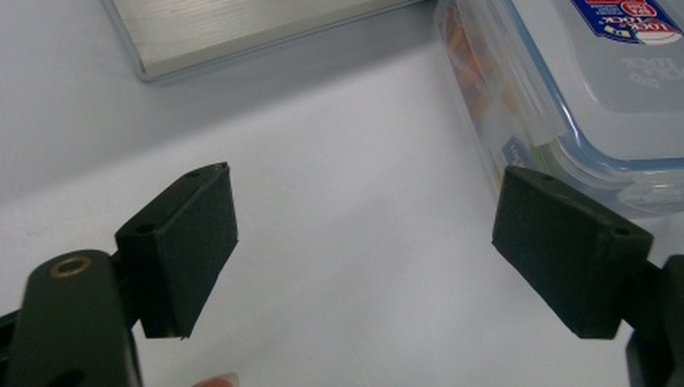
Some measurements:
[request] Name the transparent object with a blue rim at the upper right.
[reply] A plastic food container
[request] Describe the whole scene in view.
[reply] Two dark gripper jaws are open over a plain white surface. A clear plastic box with a blue-edged lid sits at the upper right, and part of a flat, silvery metallic object shows at the top. A fingertip just peeks in at the bottom edge.
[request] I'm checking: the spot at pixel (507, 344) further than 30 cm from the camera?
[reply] No
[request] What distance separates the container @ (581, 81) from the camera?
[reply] 15.1 cm
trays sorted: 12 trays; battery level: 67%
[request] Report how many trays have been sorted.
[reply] 12 trays have been sorted.
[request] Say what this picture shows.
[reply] An open black gripper is held above a white surface, with a clear plastic container and a silvery metallic object near the top.
